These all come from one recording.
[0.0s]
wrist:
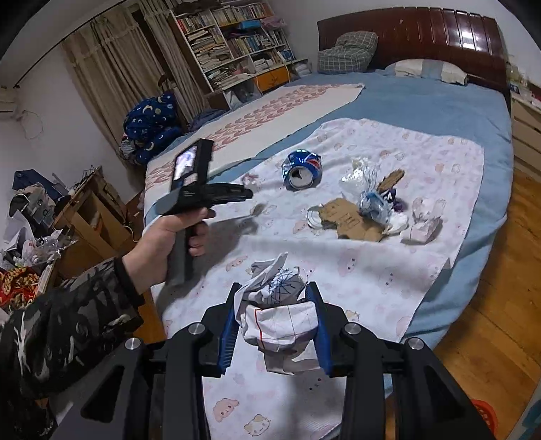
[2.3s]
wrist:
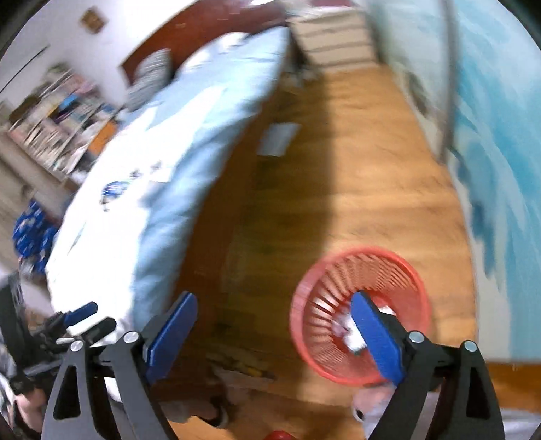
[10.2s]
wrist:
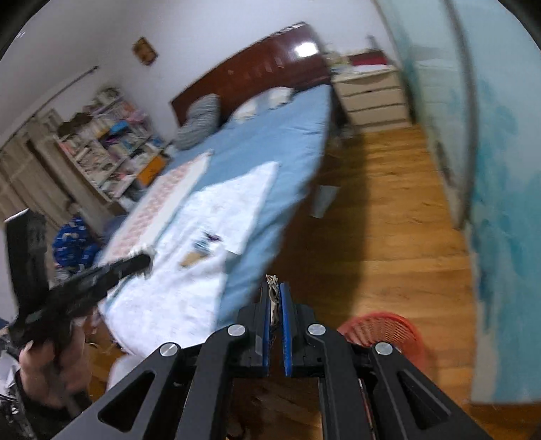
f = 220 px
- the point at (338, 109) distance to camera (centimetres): 153.1
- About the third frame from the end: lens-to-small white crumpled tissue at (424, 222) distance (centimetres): 23.6
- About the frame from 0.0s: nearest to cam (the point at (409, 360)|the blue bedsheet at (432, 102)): point at (409, 360)
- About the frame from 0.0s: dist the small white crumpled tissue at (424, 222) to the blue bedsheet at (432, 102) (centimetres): 75.5
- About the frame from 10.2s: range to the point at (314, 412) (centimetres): 53.6
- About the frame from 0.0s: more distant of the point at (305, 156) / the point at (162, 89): point at (162, 89)
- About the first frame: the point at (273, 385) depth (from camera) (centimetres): 17.0
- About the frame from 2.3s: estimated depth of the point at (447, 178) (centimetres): 60.6
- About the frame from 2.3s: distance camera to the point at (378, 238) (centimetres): 63.1
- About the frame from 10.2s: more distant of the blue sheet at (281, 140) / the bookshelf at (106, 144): bookshelf
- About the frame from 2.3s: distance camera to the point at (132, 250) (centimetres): 28.3
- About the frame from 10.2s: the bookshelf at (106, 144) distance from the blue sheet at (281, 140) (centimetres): 236.9
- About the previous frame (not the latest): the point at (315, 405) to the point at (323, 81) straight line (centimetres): 173.9
